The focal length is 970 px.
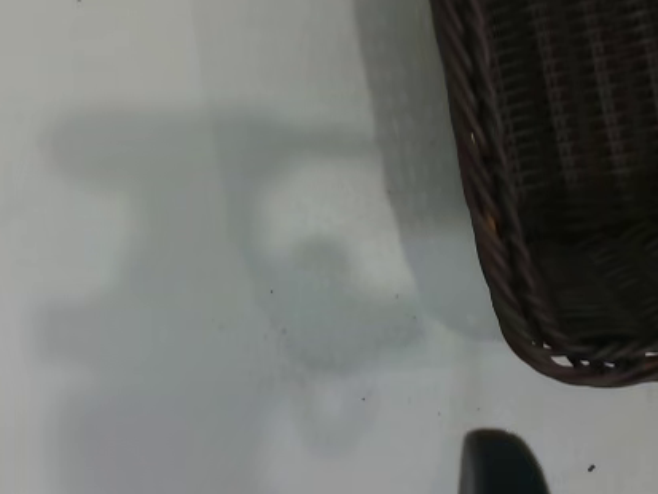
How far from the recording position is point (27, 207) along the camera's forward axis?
409 mm

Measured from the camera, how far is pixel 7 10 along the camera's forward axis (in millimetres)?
405

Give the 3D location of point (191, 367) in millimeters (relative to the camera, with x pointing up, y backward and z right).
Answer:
(-52, -419, -59)

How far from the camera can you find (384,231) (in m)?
0.43

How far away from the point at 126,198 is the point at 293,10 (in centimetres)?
10.7

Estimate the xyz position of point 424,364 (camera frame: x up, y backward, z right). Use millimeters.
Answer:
(-52, -430, 42)

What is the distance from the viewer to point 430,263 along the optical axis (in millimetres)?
428

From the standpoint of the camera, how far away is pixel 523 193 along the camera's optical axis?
1.368 feet

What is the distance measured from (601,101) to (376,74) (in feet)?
0.31

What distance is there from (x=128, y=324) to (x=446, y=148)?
0.516 ft

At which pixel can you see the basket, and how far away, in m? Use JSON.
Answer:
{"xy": [623, 123], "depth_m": 0.419}

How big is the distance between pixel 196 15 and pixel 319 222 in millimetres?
101

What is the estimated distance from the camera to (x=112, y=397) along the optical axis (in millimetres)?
416

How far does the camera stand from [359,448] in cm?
42.8

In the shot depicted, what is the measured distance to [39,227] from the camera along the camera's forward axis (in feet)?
1.34

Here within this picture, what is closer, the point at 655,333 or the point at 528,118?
the point at 655,333

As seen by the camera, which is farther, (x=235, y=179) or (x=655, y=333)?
(x=235, y=179)
